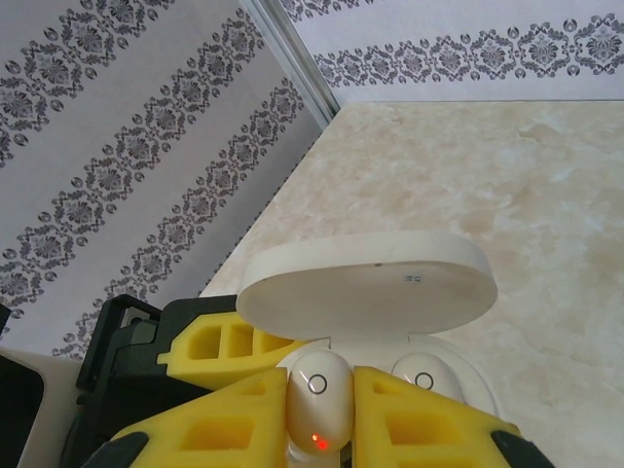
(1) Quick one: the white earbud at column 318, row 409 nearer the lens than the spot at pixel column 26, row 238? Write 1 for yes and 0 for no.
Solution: 1
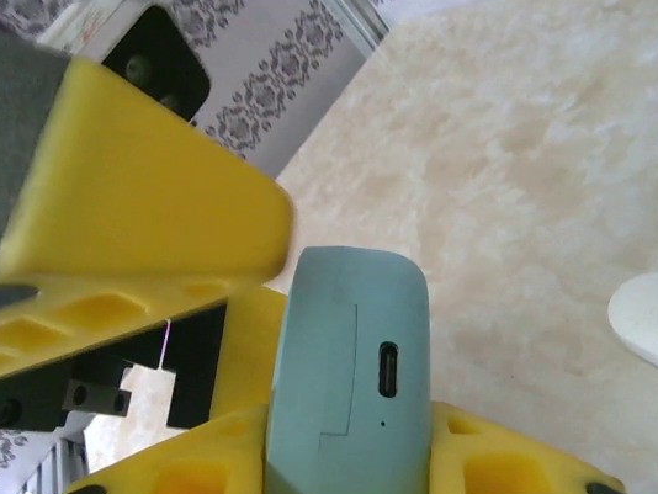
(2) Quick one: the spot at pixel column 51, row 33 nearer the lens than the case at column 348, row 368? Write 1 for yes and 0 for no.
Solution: 0
